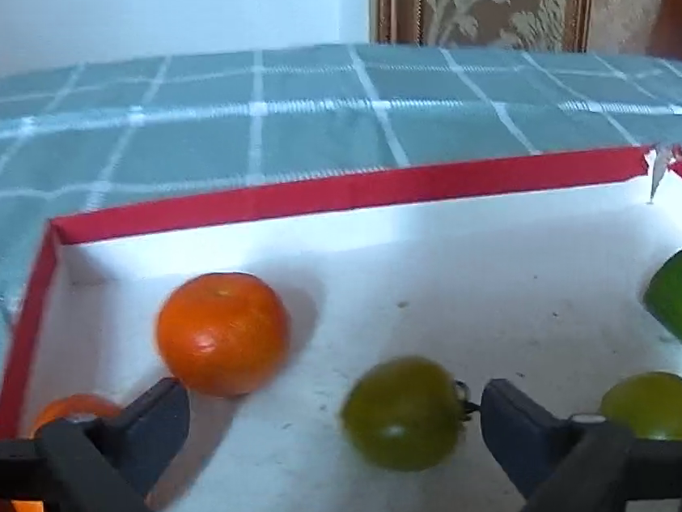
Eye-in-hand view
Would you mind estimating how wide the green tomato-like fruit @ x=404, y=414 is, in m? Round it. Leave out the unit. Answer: 0.03
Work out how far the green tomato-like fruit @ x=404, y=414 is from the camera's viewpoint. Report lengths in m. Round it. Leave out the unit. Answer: 0.16
